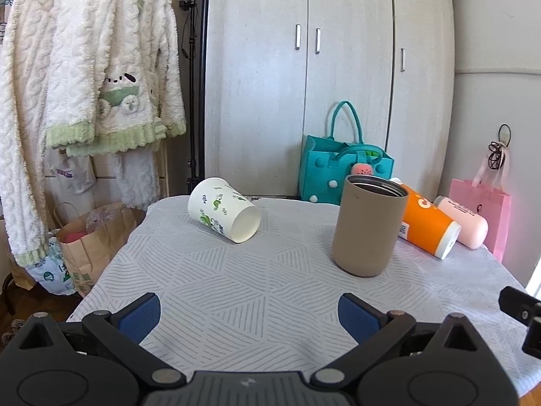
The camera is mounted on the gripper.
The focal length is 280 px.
Query: is the white cup at column 214, row 204 too wide for a gripper opening of 3cm?
[A] Yes
[B] No
Result: A
Query: Does the white cup at column 214, row 204 lie farther from the camera than the teal bag at column 326, row 162, or closer to it?
[A] closer
[B] farther
Result: A
Query: Which direction, right or left, gets the pink bag at column 484, row 199 over to the teal bag at column 326, row 162?
[A] right
[B] left
Result: B
Query: Centring the tan cup at column 374, row 202 horizontally in the frame: does it need to travel right or left?
[A] left
[B] right
Result: A
Query: Which horizontal direction does the tan cup at column 374, row 202 take toward the white cup at column 214, row 204 in this image, right or left?
[A] right
[B] left
Result: B
